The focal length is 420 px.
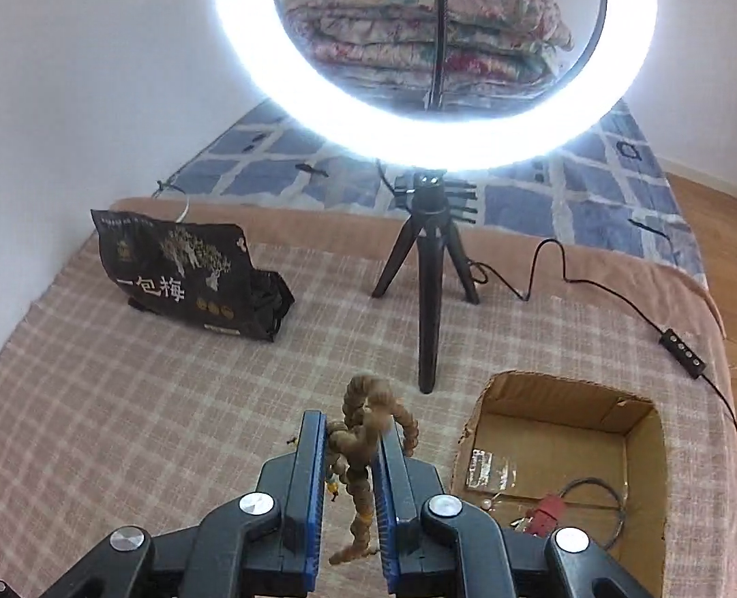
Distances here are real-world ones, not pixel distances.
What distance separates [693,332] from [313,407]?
18.55 inches

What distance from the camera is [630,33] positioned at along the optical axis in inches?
6.68

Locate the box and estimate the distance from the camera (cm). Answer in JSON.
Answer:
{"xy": [564, 407], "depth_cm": 33.7}

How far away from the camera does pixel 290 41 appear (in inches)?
8.69

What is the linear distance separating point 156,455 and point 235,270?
20.2 cm

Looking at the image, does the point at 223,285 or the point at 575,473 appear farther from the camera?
the point at 223,285

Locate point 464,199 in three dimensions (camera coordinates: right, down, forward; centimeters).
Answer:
(15.2, -15.7, 63.6)

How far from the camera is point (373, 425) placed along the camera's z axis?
113 mm

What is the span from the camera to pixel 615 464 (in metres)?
0.32

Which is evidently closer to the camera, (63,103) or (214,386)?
(214,386)

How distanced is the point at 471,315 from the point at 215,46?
83.3 cm

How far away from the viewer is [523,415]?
357mm

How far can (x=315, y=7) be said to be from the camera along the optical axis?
864 mm

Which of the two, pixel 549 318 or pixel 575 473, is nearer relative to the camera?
pixel 575 473

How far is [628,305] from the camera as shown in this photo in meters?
0.45

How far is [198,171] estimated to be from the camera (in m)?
0.78

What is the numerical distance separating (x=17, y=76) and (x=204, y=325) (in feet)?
1.60

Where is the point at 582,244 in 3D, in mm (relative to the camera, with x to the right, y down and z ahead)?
(310, -80, 548)

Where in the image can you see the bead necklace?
[363,475]
